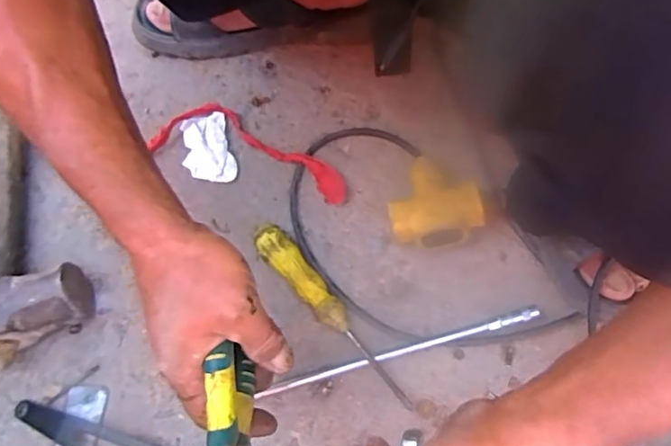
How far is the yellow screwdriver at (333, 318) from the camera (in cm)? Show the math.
Edge pixels: (255, 233), (414, 404)
Real size across the line of sight ≈ 20.5 cm
Size in the image = sqrt((414 - 255)^2 + (404 - 233)^2) = 233 px
Focal length ≈ 540 px
Distance = focal length * real size / size in the image = 540 * 20.5 / 233 = 47.5 cm
